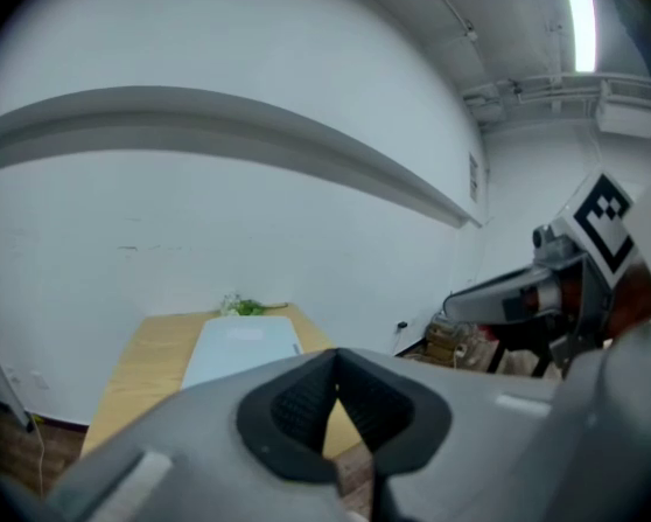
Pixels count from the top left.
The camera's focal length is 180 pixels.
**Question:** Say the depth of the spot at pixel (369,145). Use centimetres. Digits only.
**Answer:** 67.2

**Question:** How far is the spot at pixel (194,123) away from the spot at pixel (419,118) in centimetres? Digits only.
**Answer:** 119.9

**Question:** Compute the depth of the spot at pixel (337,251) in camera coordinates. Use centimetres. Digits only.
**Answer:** 85.4

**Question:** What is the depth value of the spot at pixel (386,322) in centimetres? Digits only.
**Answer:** 118.1

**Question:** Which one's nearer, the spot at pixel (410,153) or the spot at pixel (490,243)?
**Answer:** spot at pixel (410,153)

